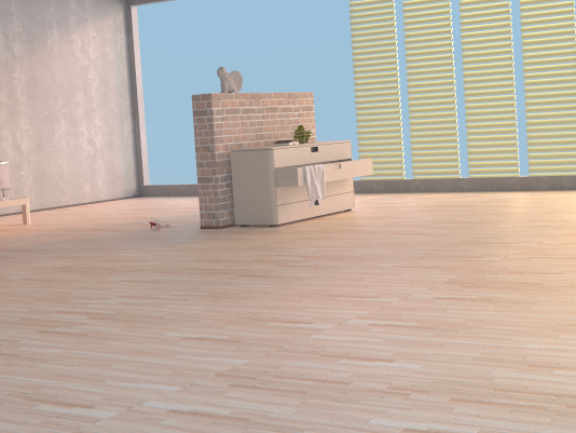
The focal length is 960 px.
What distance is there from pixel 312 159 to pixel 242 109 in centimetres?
69

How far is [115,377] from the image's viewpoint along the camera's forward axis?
3.21m

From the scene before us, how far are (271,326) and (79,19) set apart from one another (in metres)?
8.25

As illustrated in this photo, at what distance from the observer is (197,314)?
4150 mm

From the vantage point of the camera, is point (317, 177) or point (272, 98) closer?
point (317, 177)

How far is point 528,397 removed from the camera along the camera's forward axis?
2584 mm

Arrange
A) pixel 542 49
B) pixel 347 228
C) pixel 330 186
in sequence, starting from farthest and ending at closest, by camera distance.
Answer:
pixel 542 49 > pixel 330 186 > pixel 347 228

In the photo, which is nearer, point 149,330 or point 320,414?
point 320,414

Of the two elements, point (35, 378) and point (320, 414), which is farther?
point (35, 378)

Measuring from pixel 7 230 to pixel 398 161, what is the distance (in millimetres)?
3845

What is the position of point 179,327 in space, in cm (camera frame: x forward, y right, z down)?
(391, -43, 44)

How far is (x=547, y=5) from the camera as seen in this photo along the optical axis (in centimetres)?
876

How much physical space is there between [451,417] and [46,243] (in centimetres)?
543

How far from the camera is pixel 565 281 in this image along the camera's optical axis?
4.24 metres

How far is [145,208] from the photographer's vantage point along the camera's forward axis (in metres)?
10.1

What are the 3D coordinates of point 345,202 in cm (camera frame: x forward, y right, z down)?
(820, 50, -12)

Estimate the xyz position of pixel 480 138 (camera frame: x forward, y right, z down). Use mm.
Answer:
(9332, 1906, -767)

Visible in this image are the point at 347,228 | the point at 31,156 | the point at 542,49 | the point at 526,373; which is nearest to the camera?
the point at 526,373

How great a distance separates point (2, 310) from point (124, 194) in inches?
286

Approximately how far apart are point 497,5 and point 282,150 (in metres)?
3.03

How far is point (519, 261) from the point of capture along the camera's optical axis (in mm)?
4877

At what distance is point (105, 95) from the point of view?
11.6 m

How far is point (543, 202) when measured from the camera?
7.84m
